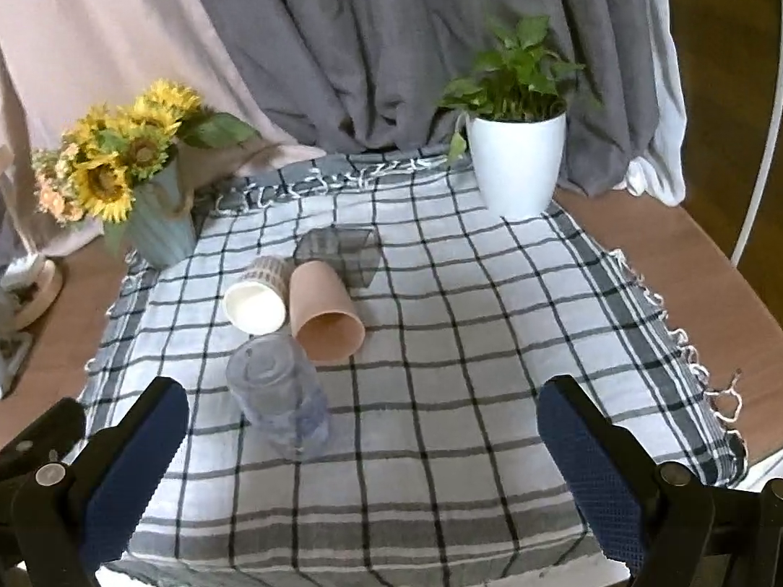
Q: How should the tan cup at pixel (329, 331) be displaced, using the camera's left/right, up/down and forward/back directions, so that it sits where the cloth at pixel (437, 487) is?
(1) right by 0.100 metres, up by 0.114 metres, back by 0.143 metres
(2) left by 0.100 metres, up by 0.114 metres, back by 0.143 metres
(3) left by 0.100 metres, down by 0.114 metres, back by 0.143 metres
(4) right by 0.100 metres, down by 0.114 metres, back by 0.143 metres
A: (4) right by 0.100 metres, down by 0.114 metres, back by 0.143 metres
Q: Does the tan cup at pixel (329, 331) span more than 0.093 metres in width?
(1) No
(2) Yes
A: (1) No
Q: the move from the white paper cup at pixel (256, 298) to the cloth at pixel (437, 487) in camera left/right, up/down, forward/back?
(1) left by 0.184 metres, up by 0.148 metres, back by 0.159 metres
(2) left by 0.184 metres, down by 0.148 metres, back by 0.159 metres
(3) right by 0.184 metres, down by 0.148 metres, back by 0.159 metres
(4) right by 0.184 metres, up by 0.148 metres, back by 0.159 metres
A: (3) right by 0.184 metres, down by 0.148 metres, back by 0.159 metres
